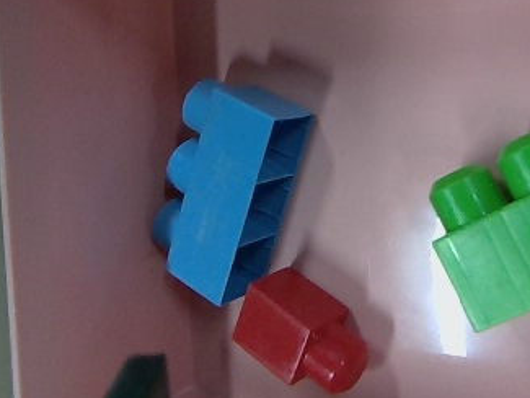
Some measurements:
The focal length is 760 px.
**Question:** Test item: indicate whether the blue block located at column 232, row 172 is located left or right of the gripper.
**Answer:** Left.

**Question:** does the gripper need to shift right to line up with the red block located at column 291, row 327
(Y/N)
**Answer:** N.

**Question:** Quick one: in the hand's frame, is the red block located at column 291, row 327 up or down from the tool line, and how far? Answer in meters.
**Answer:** 0.064 meters down.

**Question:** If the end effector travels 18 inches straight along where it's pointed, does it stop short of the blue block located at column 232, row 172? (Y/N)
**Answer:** N.

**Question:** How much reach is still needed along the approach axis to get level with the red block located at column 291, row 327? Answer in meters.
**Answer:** Approximately 0.169 meters.

